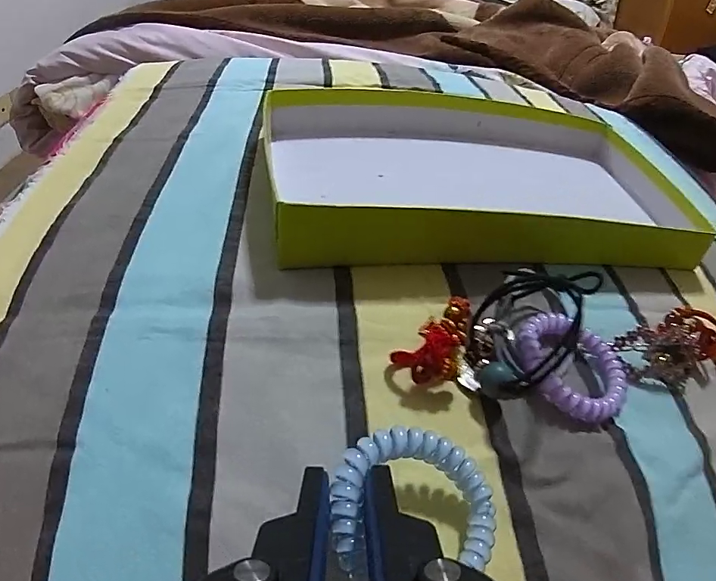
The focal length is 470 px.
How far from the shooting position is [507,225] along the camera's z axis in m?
0.209

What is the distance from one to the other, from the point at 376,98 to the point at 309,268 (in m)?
0.164

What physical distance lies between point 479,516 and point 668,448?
0.103 metres

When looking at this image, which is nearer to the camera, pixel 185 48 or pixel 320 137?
pixel 320 137

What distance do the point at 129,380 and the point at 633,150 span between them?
377 mm

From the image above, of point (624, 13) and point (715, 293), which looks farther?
point (624, 13)

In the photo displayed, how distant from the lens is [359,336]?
0.184 meters

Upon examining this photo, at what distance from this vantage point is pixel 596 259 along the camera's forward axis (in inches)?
9.36

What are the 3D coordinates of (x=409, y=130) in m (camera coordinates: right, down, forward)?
(0.037, -0.118, 0.326)

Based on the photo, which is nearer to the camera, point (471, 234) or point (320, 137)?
point (471, 234)

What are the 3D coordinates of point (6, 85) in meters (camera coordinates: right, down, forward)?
(-1.039, -0.679, 1.016)

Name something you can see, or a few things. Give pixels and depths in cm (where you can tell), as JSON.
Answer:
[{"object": "smooth lime cardboard box", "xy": [488, 234], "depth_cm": 21.2}, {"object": "matt woven striped bedsheet", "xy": [140, 324], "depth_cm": 17.5}, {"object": "glossy plastic coil bracelet", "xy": [412, 468]}]

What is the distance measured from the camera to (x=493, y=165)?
0.307 metres

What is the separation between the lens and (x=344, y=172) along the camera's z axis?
273mm

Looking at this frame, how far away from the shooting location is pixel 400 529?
86 mm

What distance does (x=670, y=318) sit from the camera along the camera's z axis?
203mm

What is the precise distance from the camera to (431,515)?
13.2 centimetres

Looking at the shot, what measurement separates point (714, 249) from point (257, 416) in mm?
358
